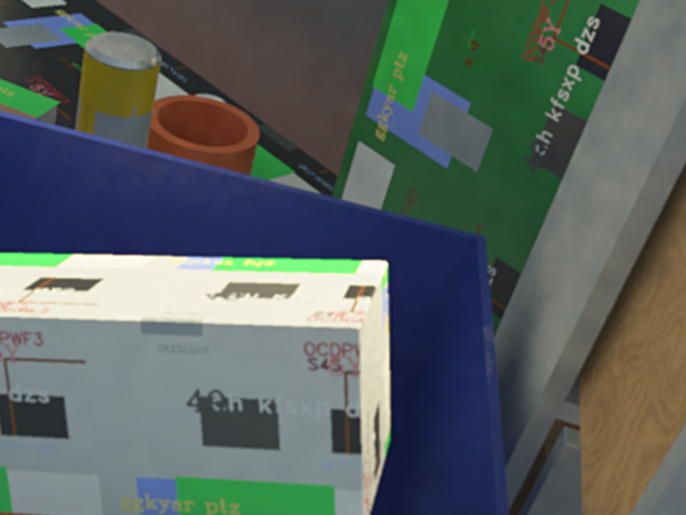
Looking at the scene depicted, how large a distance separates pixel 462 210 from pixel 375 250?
0.628 feet

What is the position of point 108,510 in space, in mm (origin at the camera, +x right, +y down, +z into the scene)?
(-82, 88, 355)

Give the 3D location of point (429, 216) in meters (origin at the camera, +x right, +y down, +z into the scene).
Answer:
(0.064, -0.030, 0.760)

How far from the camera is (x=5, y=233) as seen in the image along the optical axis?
0.572m

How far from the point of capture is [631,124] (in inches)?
17.17

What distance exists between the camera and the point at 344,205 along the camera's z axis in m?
0.546

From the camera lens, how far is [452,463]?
477 millimetres

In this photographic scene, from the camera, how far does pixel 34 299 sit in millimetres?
356

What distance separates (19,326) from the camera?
34.0 centimetres

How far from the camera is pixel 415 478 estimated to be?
1.817 feet

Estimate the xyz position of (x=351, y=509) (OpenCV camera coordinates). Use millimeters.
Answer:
(3, 84, 338)

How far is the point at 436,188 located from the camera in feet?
2.452

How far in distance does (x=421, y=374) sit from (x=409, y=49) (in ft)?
0.825

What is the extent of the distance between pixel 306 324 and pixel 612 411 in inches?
5.47

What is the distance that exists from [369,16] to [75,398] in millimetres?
735

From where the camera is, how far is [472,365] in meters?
0.487
